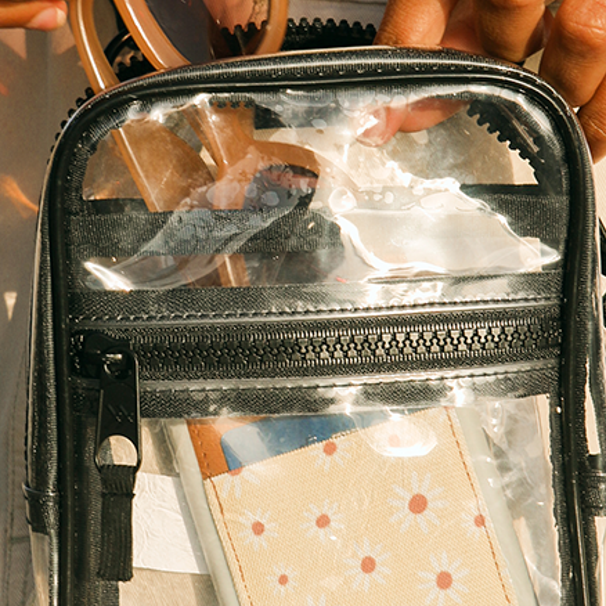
The camera is separated from the spot at (x=457, y=190) by fifty centimetres.
The distance from the camera to the white label inside bag at (x=163, y=526) is fifty-one centimetres.
As the crow flies, the white label inside bag at (x=163, y=526) to the spot at (x=457, y=190) is eleven centimetres.
The camera sees the spot at (x=401, y=397) at a depth of fifty centimetres.
From where the picture was taken, the spot at (x=453, y=226) is about fifty centimetres away.
